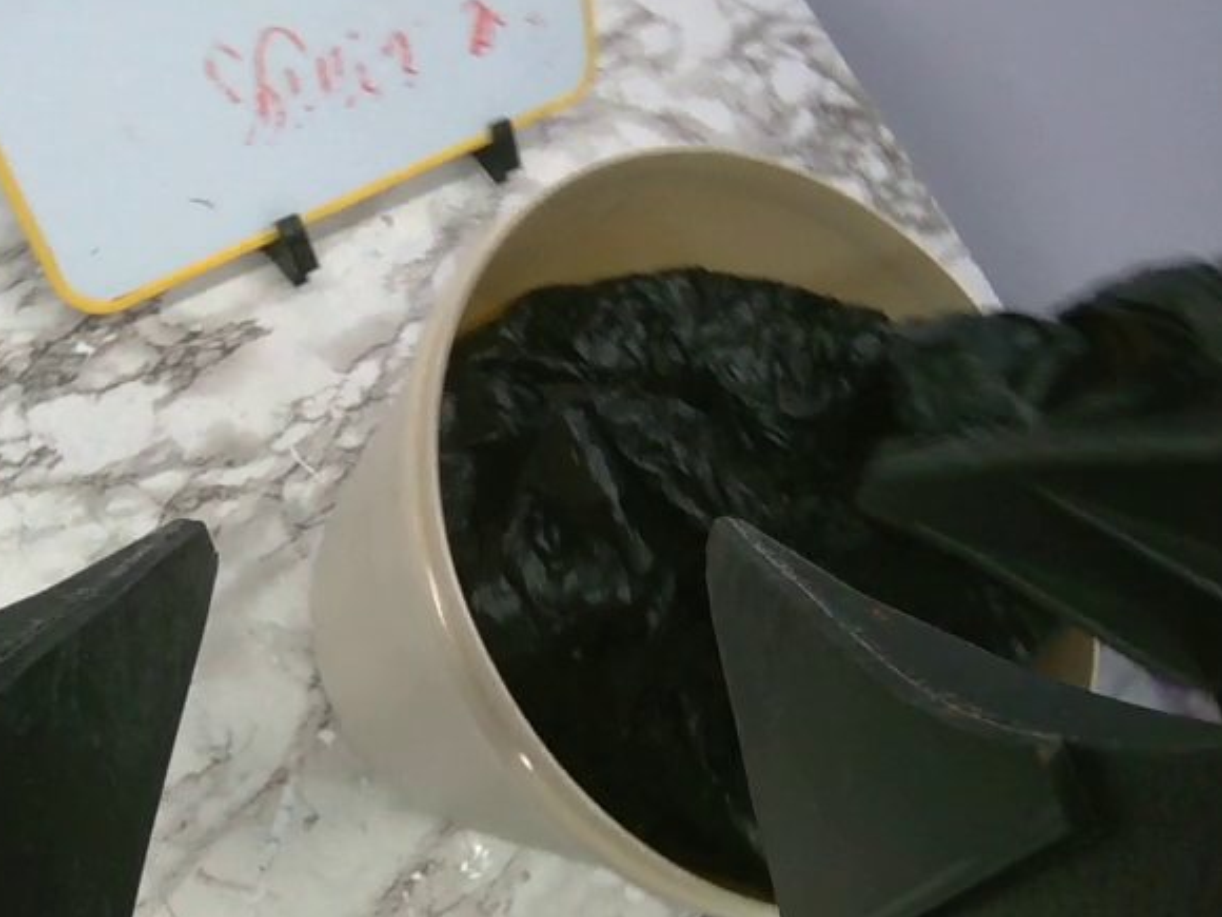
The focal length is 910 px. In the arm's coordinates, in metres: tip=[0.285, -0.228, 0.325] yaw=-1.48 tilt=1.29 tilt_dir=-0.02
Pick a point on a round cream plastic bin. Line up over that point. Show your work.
Round cream plastic bin: pixel (687, 205)
Going straight down, the gripper lands at: (224, 710)
Error right in the image ≈ 0.117 m
Error up in the image ≈ 0.159 m
Image right, in the arm's axes = (cos(yaw), sin(yaw)) = (cos(-1.48), sin(-1.48)) = (0.091, -0.996)
Image up, in the arm's axes = (-sin(yaw), cos(yaw)) = (0.996, 0.091)
Move = error right · image right + error up · image up = 0.117 · (0.091, -0.996) + 0.159 · (0.996, 0.091) = (0.169, -0.102) m
New position = tip + move = (0.285, -0.228) + (0.169, -0.102) = (0.454, -0.330) m
Distance to move = √(0.169² + (-0.102)²) = 0.197 m
Lined up already (within 0.02 m)? 0.197 ≥ 0.02, so no
